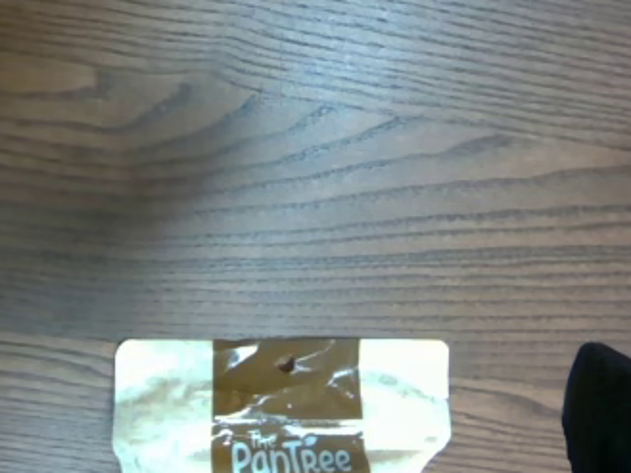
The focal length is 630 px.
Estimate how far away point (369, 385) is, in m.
0.29
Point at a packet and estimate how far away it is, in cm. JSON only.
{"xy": [259, 418], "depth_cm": 28.0}
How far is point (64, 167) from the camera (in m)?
0.27
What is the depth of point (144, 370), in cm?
28.5
